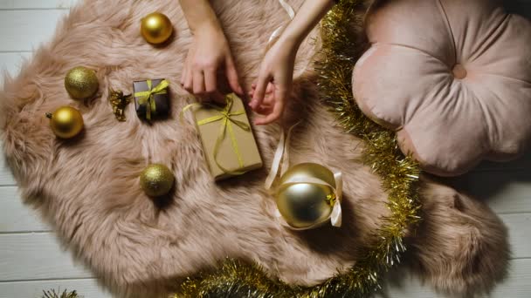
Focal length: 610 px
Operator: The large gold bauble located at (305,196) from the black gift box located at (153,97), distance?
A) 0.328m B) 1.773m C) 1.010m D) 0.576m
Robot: A)
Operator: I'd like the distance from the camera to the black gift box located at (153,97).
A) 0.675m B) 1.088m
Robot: B)
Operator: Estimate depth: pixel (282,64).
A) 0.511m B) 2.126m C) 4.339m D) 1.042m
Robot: D)
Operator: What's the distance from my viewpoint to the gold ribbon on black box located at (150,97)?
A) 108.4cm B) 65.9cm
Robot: A)
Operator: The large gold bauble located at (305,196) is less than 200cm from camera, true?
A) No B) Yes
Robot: B)
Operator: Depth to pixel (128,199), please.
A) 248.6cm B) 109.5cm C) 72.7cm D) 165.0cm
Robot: B)
